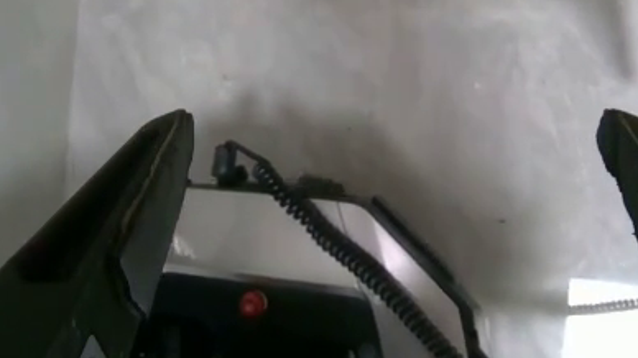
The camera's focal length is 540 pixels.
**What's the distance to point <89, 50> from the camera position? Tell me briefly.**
Maybe 37 inches.

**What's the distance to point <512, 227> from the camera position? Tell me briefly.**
Maybe 29 inches.

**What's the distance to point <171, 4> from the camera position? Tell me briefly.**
Maybe 35 inches.

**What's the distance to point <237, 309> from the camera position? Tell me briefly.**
Maybe 23 inches.

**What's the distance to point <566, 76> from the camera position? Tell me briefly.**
Maybe 27 inches.

